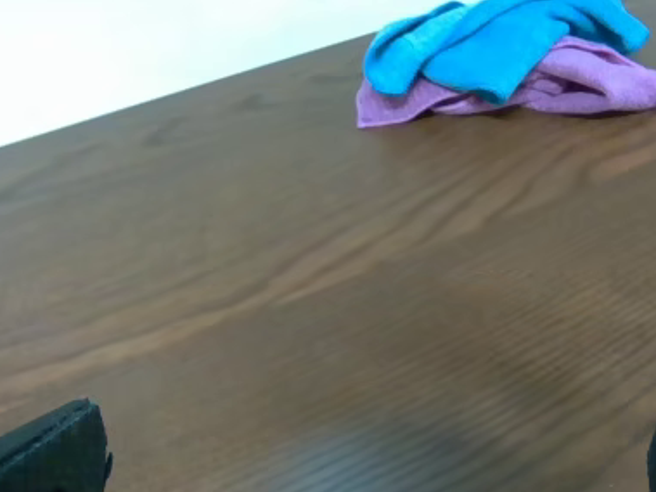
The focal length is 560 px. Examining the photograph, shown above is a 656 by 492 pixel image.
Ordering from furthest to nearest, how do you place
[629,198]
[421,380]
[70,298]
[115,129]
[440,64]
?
[115,129]
[440,64]
[70,298]
[629,198]
[421,380]

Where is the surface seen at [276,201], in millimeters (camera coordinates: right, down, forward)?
(-37, -32, 413)

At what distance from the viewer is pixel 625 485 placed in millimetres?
217

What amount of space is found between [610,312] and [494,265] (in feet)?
0.224

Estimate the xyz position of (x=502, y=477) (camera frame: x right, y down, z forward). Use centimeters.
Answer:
(7.4, 9.8, 23.1)

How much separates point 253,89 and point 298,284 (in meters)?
0.289

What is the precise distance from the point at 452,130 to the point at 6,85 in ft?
1.425

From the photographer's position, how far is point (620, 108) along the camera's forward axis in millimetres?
393

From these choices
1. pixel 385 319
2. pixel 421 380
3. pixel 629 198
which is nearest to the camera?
pixel 421 380

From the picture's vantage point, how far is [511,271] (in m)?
0.316

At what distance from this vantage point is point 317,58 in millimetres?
594

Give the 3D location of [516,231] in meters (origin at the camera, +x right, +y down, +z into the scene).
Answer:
(0.117, -0.009, 0.338)

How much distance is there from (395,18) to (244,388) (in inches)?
19.08

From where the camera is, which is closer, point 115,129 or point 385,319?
point 385,319

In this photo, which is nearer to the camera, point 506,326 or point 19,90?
point 506,326

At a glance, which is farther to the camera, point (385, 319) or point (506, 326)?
point (385, 319)

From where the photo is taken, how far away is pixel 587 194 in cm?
35.0

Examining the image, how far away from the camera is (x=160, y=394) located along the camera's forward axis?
304mm

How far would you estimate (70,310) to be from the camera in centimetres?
36.9

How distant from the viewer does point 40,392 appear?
0.323 metres

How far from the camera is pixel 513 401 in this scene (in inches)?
10.07

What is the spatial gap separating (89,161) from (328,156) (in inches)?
8.83

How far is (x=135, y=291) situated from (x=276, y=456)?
0.528ft
